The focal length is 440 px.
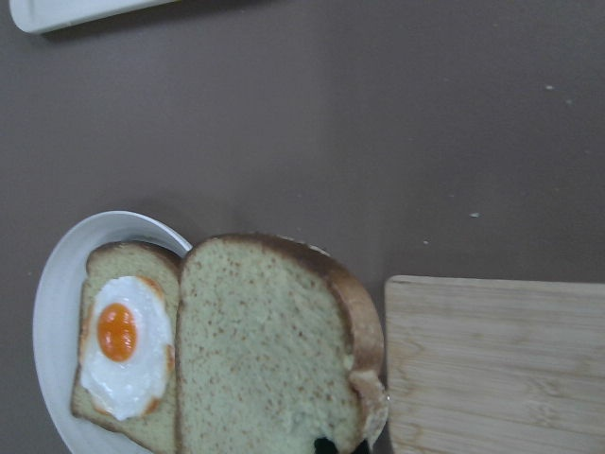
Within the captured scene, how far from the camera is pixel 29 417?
17.01 inches

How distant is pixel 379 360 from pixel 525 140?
0.477 ft

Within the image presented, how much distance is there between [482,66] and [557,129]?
0.165 ft

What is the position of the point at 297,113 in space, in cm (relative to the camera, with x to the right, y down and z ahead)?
(-0.4, -7.3, 28.4)

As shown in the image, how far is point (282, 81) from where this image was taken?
289mm

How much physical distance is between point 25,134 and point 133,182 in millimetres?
161

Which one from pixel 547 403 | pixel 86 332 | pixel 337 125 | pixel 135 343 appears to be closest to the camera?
pixel 547 403

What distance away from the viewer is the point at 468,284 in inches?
8.82

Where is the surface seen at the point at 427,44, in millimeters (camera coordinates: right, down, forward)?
(70, -101, 245)

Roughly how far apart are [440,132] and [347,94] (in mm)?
62

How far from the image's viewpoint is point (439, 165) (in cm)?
24.3

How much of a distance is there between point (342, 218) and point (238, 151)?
0.299ft

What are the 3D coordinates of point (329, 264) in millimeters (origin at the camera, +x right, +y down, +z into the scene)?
(9, 14, 154)

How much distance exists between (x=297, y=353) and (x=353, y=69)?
0.18m

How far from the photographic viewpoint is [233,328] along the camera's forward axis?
0.17 metres

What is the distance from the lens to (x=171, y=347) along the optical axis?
276 mm

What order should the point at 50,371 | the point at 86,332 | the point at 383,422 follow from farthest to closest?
the point at 50,371, the point at 86,332, the point at 383,422

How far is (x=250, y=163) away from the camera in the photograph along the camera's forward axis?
0.30 m

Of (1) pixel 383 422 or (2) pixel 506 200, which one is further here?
(2) pixel 506 200

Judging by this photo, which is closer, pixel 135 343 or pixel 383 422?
pixel 383 422

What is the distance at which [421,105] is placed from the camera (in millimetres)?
247

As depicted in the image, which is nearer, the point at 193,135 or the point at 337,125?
the point at 337,125

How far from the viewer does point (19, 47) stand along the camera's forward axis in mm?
432
